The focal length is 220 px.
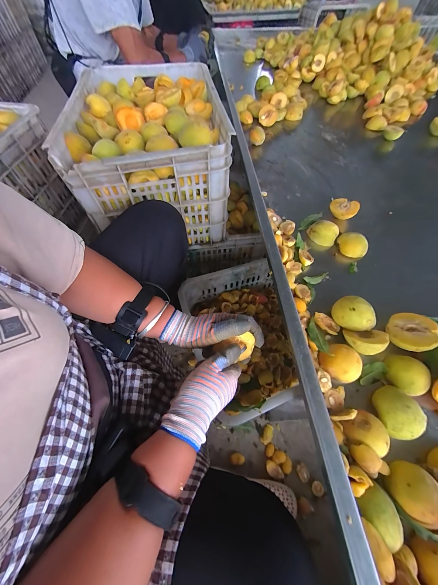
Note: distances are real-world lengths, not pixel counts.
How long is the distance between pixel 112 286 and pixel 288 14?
8.141 ft

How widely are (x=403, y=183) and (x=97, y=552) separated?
92.7 centimetres

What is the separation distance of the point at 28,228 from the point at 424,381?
0.538 meters

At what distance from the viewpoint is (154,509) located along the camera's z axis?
0.665 feet

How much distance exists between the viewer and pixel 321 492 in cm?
56.4

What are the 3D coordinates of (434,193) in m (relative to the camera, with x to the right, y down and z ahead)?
(0.571, -0.263, 0.576)

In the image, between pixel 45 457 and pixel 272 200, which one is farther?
pixel 272 200

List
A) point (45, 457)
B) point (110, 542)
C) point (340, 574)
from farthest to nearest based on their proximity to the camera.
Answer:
1. point (340, 574)
2. point (110, 542)
3. point (45, 457)

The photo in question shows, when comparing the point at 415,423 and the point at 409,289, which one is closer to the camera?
the point at 415,423

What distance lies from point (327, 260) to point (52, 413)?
50.3cm

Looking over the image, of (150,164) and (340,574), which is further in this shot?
(340,574)

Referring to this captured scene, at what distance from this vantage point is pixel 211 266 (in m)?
0.791

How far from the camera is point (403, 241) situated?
48.5 cm

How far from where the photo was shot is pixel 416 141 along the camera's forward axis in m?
0.771

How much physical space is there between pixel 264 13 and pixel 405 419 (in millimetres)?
2479

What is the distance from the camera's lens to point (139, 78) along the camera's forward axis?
650 mm

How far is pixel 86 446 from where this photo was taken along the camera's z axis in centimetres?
24.3

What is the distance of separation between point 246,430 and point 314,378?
0.464 metres

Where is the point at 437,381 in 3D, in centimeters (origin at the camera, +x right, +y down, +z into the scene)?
(30.8, 12.5, 30.7)

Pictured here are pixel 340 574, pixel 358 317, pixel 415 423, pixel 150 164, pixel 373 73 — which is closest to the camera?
pixel 415 423

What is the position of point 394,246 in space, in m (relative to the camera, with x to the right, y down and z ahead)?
(0.390, -0.101, 0.484)

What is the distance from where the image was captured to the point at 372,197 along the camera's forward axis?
1.904 feet

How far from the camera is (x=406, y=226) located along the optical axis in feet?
1.672
